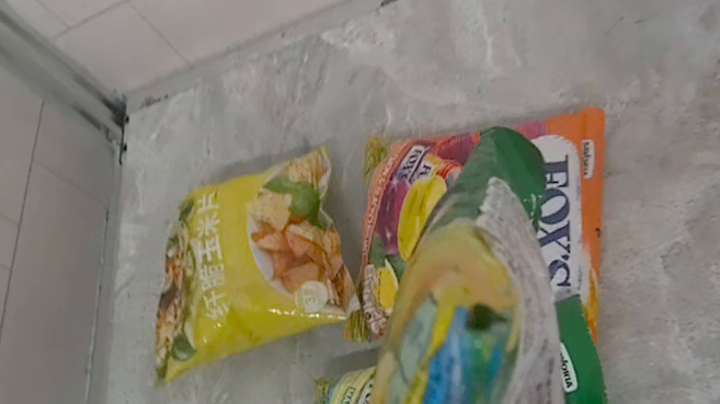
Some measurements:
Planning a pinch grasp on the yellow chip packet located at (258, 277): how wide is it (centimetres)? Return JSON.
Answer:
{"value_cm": 12.7}
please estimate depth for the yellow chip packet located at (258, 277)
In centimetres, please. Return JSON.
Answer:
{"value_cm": 45.8}
